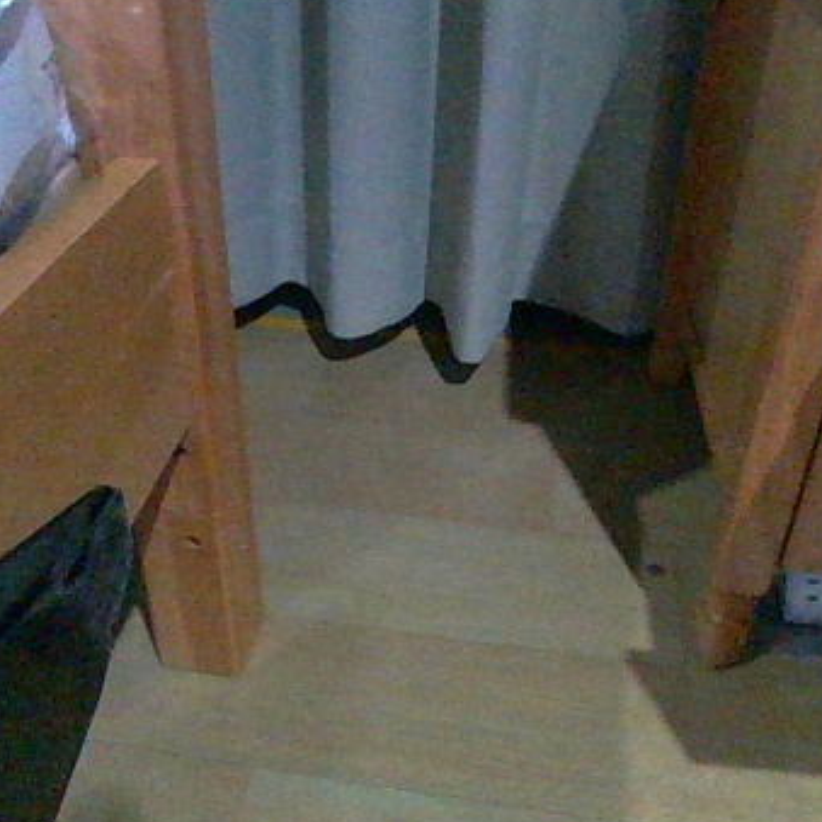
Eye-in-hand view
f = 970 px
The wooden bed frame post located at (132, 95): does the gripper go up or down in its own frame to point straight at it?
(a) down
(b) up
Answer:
a
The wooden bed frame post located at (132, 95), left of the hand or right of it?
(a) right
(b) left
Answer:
b
